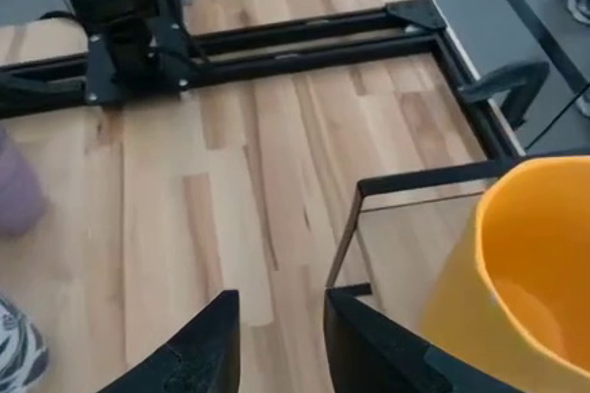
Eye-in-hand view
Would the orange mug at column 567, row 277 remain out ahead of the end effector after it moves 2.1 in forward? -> Yep.
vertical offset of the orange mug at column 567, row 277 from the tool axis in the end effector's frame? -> The up/down move of the end effector in its own frame that lines it up with the orange mug at column 567, row 277 is 1.3 in down.
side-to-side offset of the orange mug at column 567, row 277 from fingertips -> Roughly 5.4 in to the right for the orange mug at column 567, row 277.
